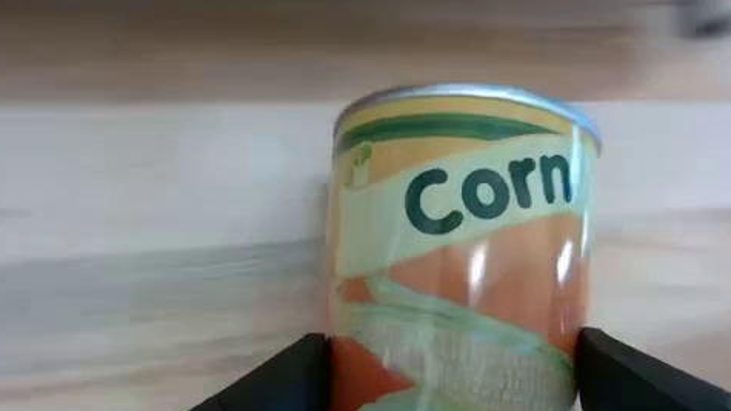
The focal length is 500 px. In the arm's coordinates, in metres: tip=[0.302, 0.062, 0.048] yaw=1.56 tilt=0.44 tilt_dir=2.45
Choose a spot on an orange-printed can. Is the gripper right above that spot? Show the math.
Orange-printed can: at (463, 162)
Spot straight below the gripper: (451, 355)
Offset right in the image ≈ -0.003 m
Offset up in the image ≈ 0.039 m
Image right, in the arm's axes = (cos(yaw), sin(yaw)) = (cos(1.56), sin(1.56)) = (0.011, 1.000)
Image up, in the arm's axes = (-sin(yaw), cos(yaw)) = (-1.000, 0.011)
Move = offset right · image right + offset up · image up = -0.003 · (0.011, 1.000) + 0.039 · (-1.000, 0.011) = (-0.039, -0.003) m
Goal = tip + move = (0.302, 0.062) + (-0.039, -0.003) = (0.263, 0.059) m
Length of the move = √((-0.039)² + (-0.003)²) = 0.039 m
Lined up (within 0.02 m)? 0.039 ≥ 0.02, so no
